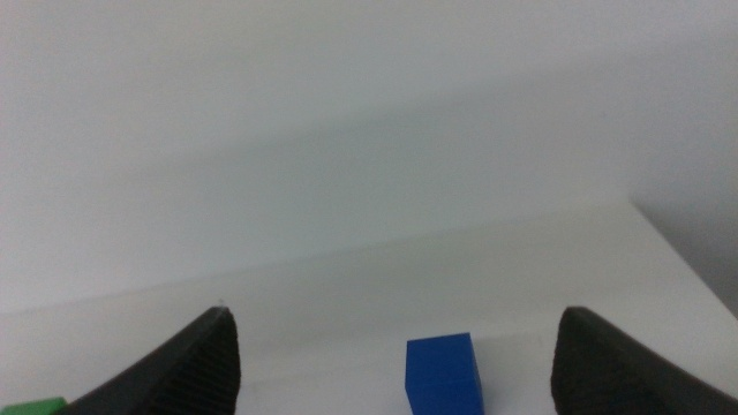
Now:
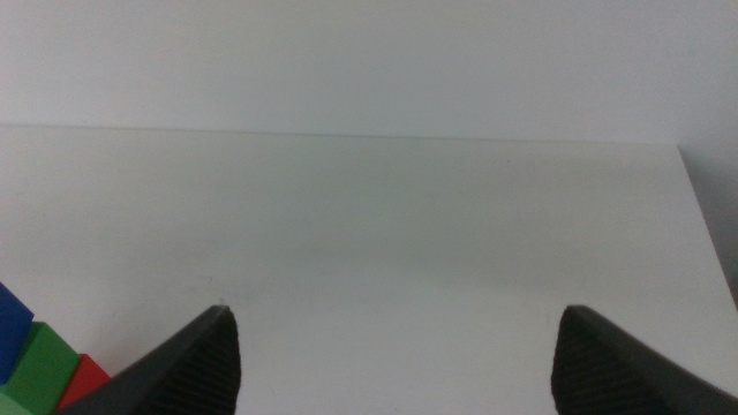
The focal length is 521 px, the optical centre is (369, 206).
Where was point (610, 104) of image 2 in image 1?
[546, 150]
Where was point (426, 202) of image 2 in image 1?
[404, 262]
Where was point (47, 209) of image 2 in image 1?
[53, 342]
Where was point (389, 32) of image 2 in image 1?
[343, 128]
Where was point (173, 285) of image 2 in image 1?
hidden
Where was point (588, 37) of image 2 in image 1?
[506, 96]
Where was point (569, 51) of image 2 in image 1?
[495, 111]
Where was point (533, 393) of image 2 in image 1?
[532, 389]
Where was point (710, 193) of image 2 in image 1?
[669, 215]
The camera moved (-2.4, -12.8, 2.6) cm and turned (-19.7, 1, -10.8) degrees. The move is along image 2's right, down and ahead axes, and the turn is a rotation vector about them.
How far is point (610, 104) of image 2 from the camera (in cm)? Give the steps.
Match in image 1: (546, 150)
Lens distortion: small
Corrected for the turn = (546, 150) rotated by (19.7, -1, 10.8) degrees = (577, -6)
Parallax in y = -6 - 104 = -110 px
Pixels from centre = -6 - 206 = -212 px
Depth = (focal length · move down - pixels from centre · move ahead) / parallax = (521 · (-12.8) - (-212) · 2.6) / (-110) = (-6668.8 - (-551.2)) / (-110) = -6117.6 / (-110) = 55.6 cm
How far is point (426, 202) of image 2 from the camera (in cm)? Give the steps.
Match in image 1: (404, 262)
Lens distortion: small
Corrected for the turn = (404, 262) rotated by (19.7, -1, 10.8) degrees = (401, 86)
Parallax in y = 86 - 202 = -116 px
Pixels from centre = 86 - 206 = -120 px
Depth = (focal length · move down - pixels from centre · move ahead) / parallax = (521 · (-12.8) - (-120) · 2.6) / (-116) = (-6668.8 - (-312)) / (-116) = -6356.8 / (-116) = 54.8 cm
